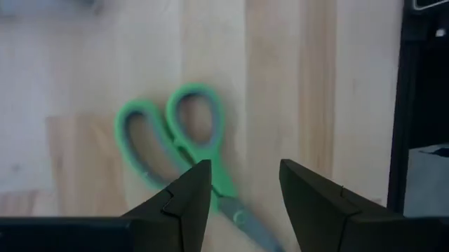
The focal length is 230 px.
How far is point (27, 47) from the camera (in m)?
0.138
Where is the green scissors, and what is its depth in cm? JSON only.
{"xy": [172, 136], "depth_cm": 16.0}
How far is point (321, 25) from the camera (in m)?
0.181
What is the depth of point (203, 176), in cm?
8.6
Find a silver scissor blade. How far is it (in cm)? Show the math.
Pixel: (231, 206)
Edge pixels: (244, 231), (256, 219)
Size in the image = √((256 − 244)² + (231 − 219)²) = 17 px
True size ≈ 1.4 cm
Depth = focal length × true size ÷ size in the image = 230 × 1.4 ÷ 17 = 18.9 cm
